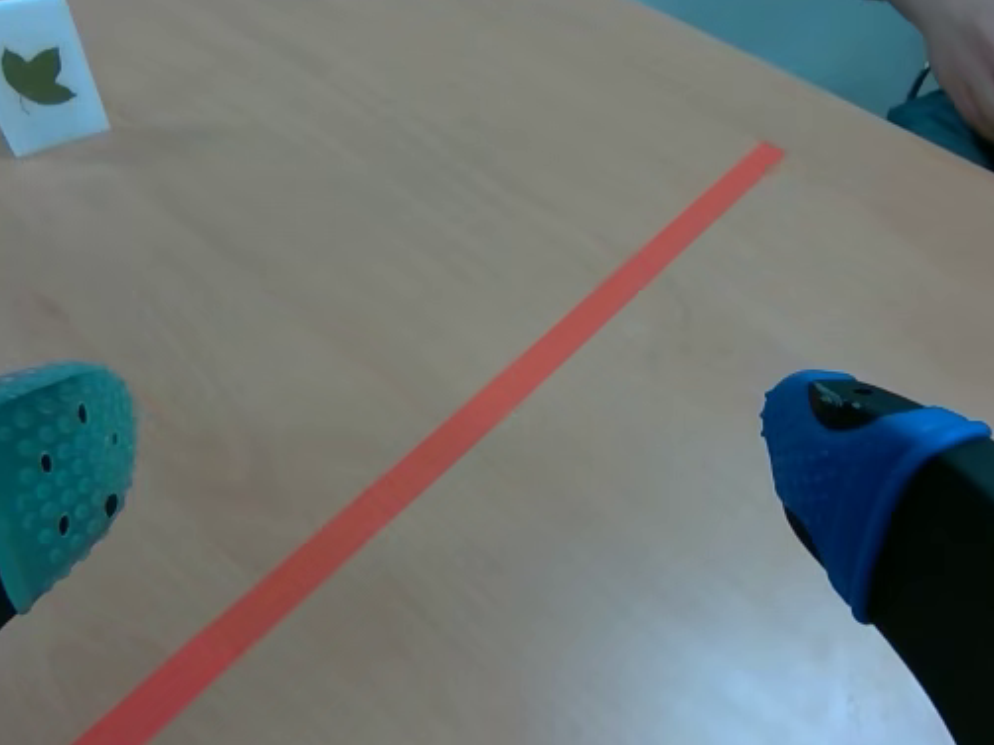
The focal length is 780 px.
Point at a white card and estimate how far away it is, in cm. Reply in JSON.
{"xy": [18, 44], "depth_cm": 44.0}
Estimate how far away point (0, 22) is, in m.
0.43
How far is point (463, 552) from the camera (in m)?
0.36
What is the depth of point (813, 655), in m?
0.34
